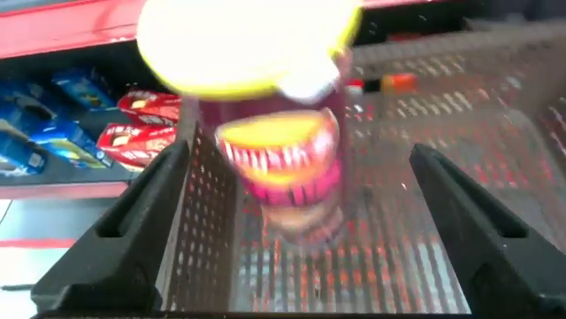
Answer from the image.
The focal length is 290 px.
Query: I need to know which is nearer the camera, the chip can at pixel [283, 168] or the spot at pixel [462, 246].
Result: The spot at pixel [462, 246].
Query: I need to know which is nearer the camera, the spot at pixel [180, 220] or the spot at pixel [460, 235].
Result: The spot at pixel [460, 235].
Query: I need to know which is nearer the camera, the spot at pixel [244, 198] or the spot at pixel [42, 263].
Result: The spot at pixel [244, 198].
